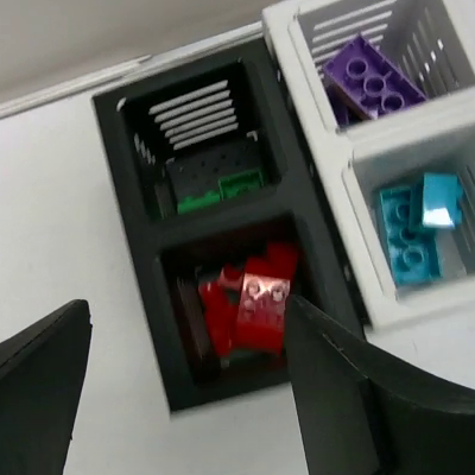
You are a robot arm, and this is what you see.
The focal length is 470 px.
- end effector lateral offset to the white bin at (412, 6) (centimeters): 13.3 to the right
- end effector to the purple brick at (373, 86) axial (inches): 7.3
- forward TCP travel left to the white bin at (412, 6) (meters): 0.209
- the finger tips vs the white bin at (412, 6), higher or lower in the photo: lower
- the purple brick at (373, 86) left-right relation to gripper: right
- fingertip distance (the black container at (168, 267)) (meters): 0.117
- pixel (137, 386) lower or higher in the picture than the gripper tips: lower
